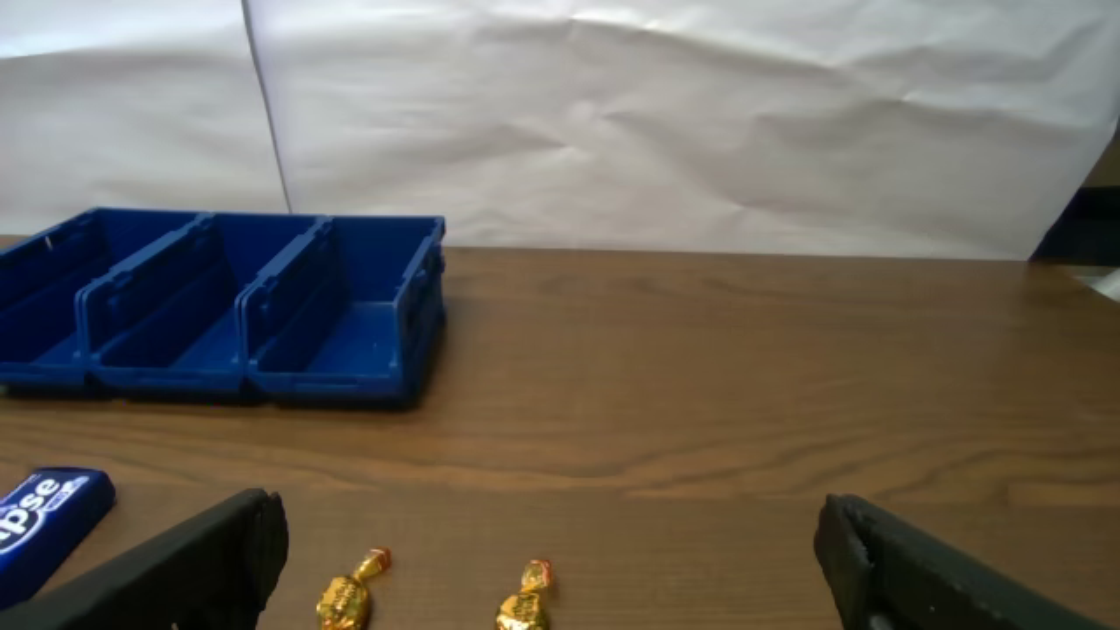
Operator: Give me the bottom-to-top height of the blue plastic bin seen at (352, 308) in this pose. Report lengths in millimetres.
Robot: 82mm.
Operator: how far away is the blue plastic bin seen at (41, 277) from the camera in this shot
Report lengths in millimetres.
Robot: 415mm.
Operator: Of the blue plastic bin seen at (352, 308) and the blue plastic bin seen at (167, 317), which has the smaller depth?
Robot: The blue plastic bin seen at (167, 317).
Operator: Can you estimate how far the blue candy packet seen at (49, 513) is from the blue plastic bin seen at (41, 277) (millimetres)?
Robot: 229mm.
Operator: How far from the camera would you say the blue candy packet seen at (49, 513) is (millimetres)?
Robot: 275mm.
